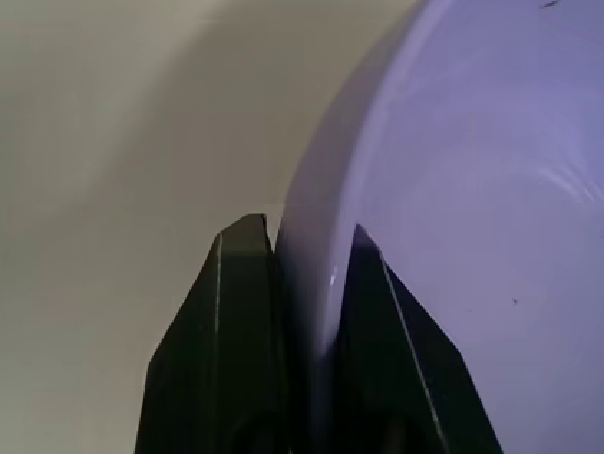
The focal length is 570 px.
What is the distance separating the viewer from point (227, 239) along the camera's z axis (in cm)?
7.8

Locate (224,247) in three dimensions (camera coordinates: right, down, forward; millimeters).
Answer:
(-10, 3, 76)

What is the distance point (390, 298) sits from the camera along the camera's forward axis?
2.74 inches

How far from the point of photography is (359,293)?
0.227 feet

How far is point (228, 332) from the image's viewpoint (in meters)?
0.063

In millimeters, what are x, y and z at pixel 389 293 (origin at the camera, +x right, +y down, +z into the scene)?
(10, 8, 70)

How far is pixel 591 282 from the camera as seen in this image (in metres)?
0.154

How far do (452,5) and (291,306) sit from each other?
0.042 meters

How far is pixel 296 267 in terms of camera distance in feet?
0.241

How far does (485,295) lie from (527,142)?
0.038 meters

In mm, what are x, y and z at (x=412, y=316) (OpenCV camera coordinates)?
(13, 10, 69)

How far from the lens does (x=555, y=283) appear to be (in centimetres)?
15.0

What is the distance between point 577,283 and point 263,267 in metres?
0.112

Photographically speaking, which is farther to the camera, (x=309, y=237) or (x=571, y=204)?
(x=571, y=204)

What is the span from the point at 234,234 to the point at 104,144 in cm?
8.8

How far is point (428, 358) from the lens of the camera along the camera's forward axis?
0.065 meters

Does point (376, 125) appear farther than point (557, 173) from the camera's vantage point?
No

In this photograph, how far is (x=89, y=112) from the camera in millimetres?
150

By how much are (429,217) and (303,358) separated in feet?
0.223

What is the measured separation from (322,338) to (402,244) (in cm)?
6.0
